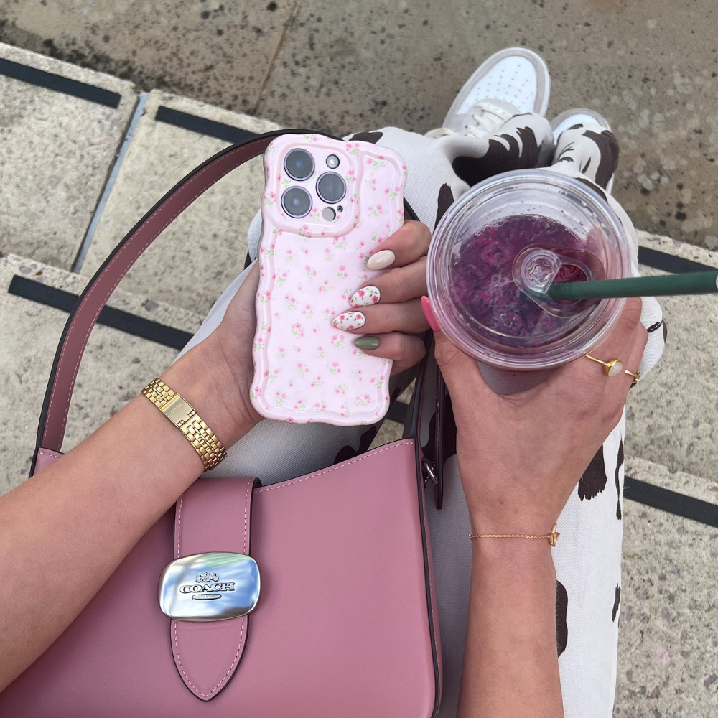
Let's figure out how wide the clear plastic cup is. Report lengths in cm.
10.2
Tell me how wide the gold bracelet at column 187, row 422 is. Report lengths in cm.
1.3
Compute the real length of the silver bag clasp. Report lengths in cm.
5.3
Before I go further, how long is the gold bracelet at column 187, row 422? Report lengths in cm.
5.9
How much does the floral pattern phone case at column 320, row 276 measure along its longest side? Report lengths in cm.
15.4
